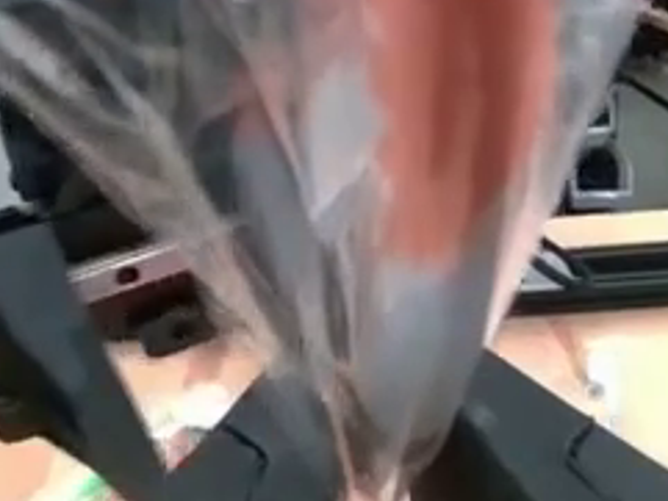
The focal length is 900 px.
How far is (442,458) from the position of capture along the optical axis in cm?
8.2

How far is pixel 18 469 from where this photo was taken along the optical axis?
1.743ft

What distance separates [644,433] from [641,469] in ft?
1.626

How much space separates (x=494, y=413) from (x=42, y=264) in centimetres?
14.5

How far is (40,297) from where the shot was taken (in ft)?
0.640

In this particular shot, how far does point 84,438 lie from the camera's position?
0.601 feet

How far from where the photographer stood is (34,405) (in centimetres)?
20.2

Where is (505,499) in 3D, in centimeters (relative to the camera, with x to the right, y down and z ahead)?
(1.3, 1.8, 6.8)

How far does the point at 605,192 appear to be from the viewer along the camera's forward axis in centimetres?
237.3

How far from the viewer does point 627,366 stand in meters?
0.597

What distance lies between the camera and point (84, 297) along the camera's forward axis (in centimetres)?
21.9

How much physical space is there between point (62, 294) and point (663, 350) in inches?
19.81

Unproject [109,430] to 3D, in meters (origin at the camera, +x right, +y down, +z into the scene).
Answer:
(-0.046, 0.036, 0.182)

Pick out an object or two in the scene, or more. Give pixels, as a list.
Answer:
- toothbrush (458, 56)
- clear wrapper (381, 463)
